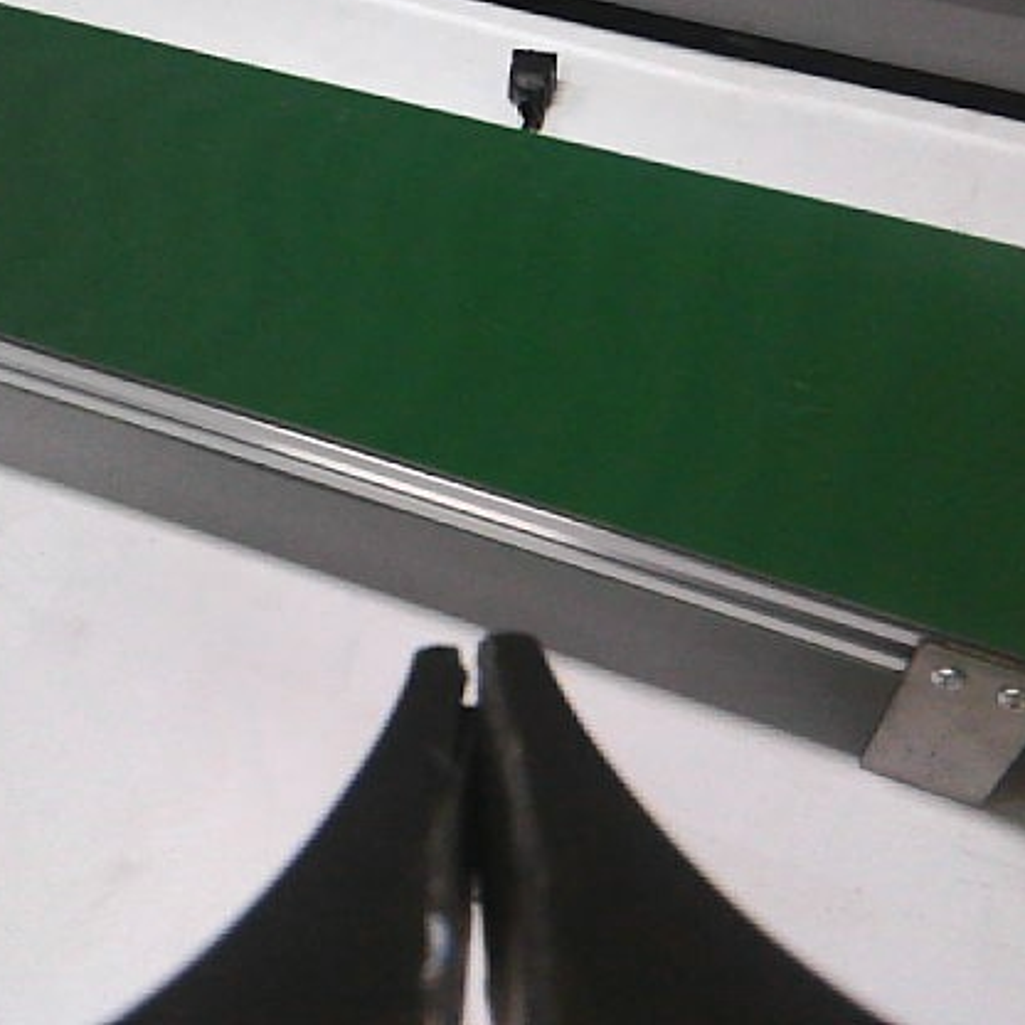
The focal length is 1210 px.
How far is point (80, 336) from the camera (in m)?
0.359
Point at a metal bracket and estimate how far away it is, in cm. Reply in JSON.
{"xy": [962, 715], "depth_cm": 30.5}
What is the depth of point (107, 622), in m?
0.377
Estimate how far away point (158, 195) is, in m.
0.400
